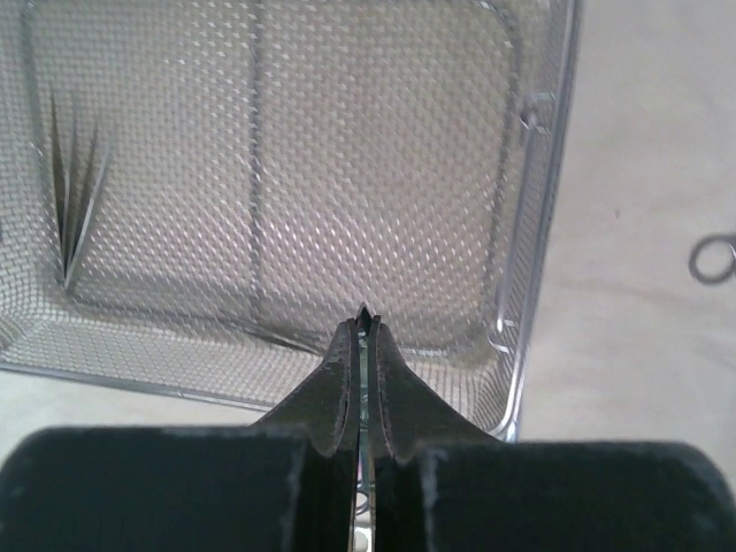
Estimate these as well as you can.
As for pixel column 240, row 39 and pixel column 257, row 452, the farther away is pixel column 240, row 39.
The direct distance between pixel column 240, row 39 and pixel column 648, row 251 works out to 0.271 m.
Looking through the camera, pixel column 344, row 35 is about 0.283 m away.
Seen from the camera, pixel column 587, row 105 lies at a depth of 0.272 m.
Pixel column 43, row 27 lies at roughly 0.311 m from the camera.
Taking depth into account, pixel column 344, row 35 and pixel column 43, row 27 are 0.195 m apart.
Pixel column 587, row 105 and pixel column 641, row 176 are 0.051 m apart.
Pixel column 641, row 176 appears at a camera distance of 0.278 m.
